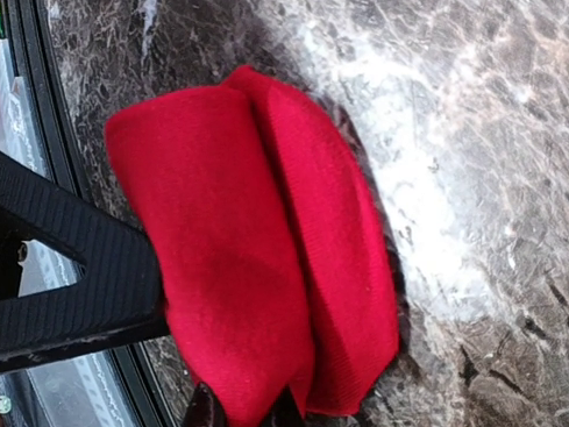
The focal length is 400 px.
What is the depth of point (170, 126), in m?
0.071
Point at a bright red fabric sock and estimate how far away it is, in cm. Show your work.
Location: (243, 184)
Edges: (166, 311), (381, 235)
Size in the image = √((381 − 166)² + (311 − 235)²) = 228 px
True size ≈ 4.2 cm
Distance from the camera = focal length × true size ÷ size in the image = 400 × 4.2 ÷ 228 = 7.4 cm
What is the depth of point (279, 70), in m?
0.074
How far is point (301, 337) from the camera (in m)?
0.075
